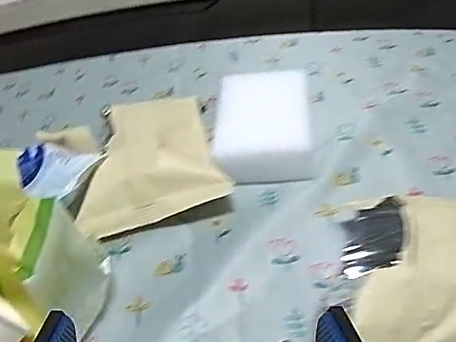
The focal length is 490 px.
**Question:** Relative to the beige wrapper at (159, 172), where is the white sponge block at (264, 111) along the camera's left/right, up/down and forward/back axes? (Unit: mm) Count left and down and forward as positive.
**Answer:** -73, -45, +20

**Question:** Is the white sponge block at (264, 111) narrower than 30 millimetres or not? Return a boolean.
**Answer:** false

